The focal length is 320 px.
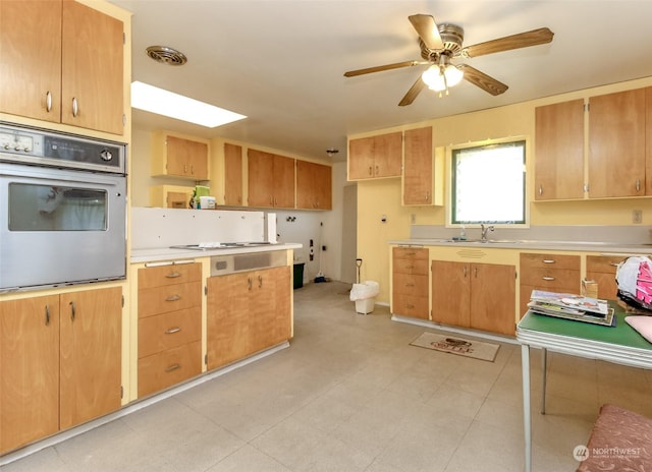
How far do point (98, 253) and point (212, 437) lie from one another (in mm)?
1206

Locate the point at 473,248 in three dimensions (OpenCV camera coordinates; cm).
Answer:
(157, 14, 345)

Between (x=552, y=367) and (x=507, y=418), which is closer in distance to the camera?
(x=507, y=418)

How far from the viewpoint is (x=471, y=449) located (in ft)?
5.60

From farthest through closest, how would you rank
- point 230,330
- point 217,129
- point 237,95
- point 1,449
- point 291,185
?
1. point 291,185
2. point 217,129
3. point 237,95
4. point 230,330
5. point 1,449

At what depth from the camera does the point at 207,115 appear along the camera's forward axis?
13.2 ft

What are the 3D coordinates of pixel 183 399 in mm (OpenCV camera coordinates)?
(-956, 1100, 2182)

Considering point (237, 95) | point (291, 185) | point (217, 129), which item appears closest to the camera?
point (237, 95)

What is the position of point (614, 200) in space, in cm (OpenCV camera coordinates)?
(282, -34, 317)

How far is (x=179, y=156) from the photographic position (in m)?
4.55

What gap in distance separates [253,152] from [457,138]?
10.1 ft

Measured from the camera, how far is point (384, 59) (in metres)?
2.59

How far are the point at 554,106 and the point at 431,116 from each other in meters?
1.23

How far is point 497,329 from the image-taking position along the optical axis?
3275 mm

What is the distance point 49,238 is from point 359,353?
2411 mm

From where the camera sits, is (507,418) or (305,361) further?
(305,361)

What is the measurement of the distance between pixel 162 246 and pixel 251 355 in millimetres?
1185

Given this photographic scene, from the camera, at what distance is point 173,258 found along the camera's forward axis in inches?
85.7

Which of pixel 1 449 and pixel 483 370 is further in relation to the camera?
pixel 483 370

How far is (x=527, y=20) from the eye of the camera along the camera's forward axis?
6.88 ft

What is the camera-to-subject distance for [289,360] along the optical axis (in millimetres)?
2807

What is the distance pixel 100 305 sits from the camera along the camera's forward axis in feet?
6.01

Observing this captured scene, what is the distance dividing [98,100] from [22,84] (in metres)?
0.32
